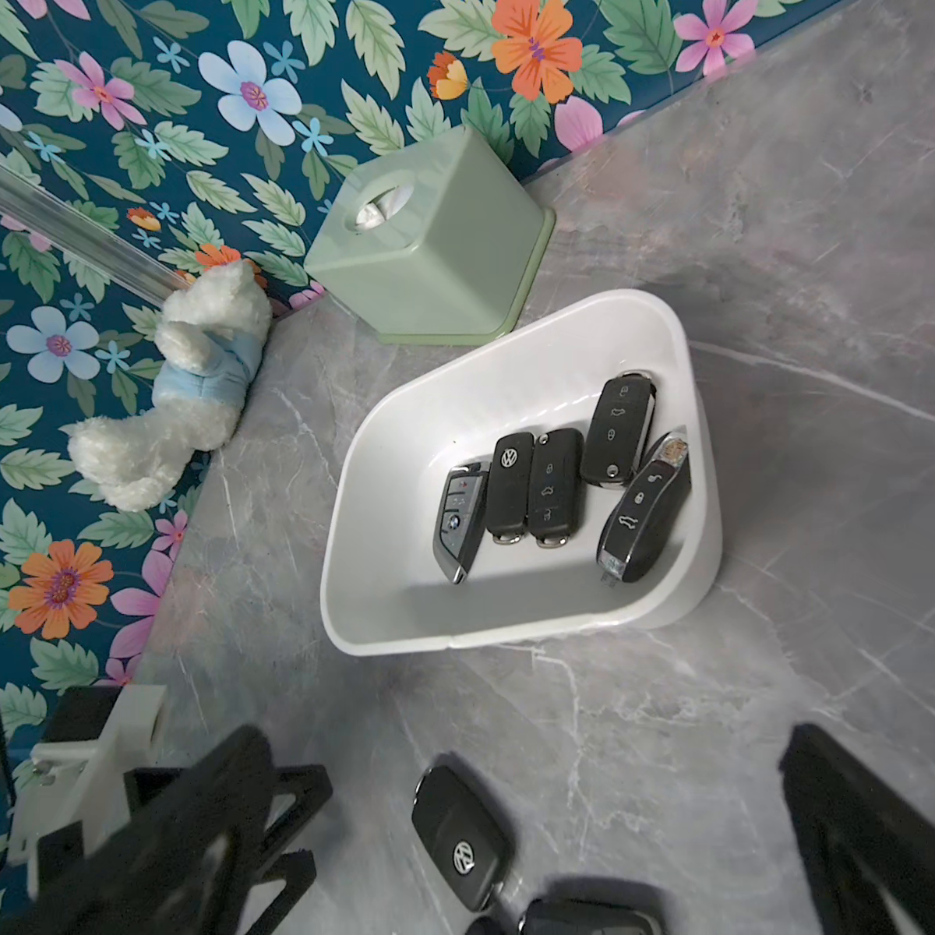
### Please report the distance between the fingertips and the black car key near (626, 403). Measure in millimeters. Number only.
228

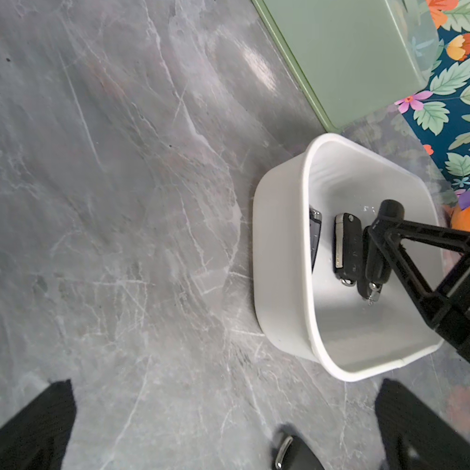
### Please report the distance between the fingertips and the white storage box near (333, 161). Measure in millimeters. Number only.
215

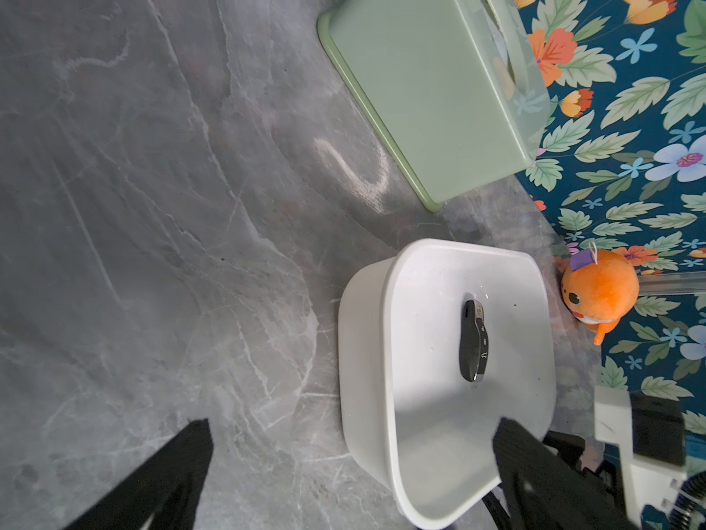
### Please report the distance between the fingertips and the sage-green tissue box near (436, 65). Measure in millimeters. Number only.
228

